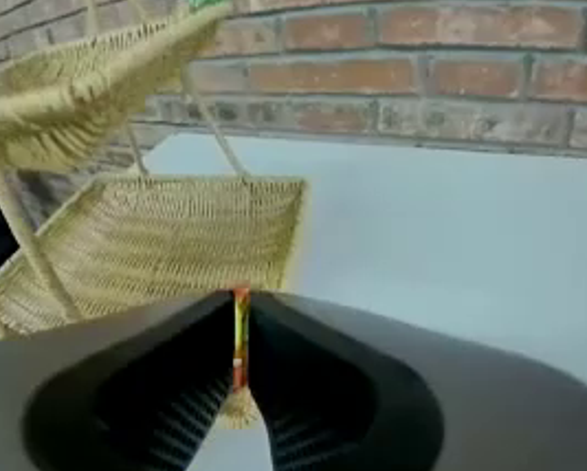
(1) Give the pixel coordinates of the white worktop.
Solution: column 515, row 229
